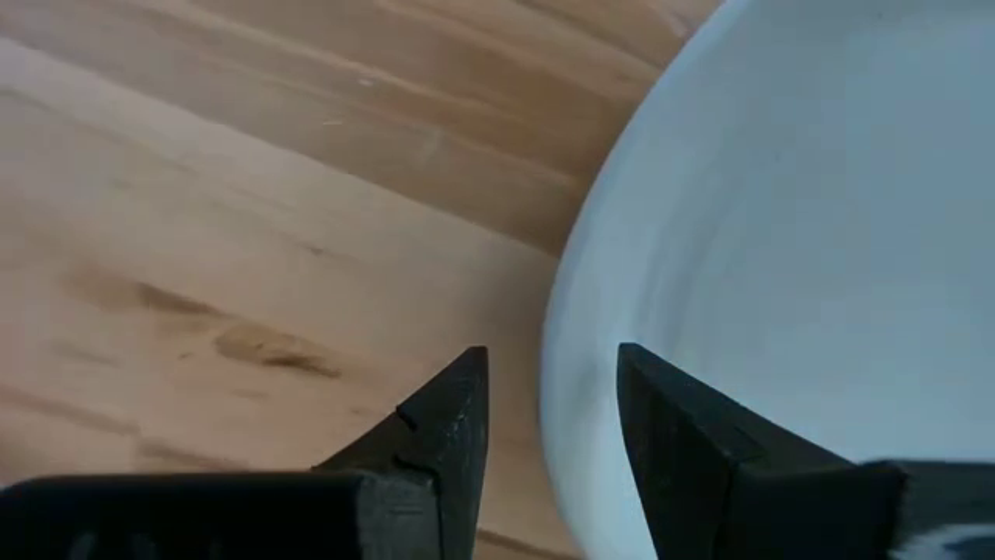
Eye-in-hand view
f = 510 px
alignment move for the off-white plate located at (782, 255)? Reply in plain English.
0.052 m to the right and 0.021 m up to line up with the off-white plate located at (782, 255).
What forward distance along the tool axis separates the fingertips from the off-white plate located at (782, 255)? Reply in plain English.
Around 0.014 m to go.
